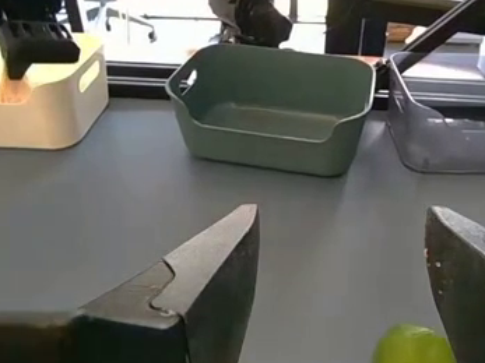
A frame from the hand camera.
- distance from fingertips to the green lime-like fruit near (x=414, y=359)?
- 189 mm
